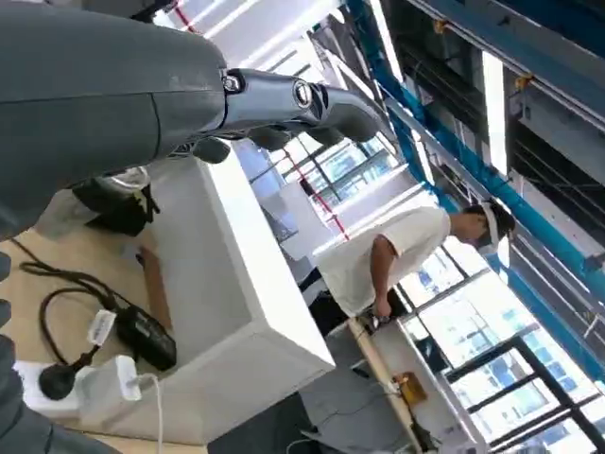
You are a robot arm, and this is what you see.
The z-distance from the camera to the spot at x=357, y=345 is 9 ft.
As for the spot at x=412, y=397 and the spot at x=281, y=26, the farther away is the spot at x=281, y=26.
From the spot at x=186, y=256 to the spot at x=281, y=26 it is 13 ft.
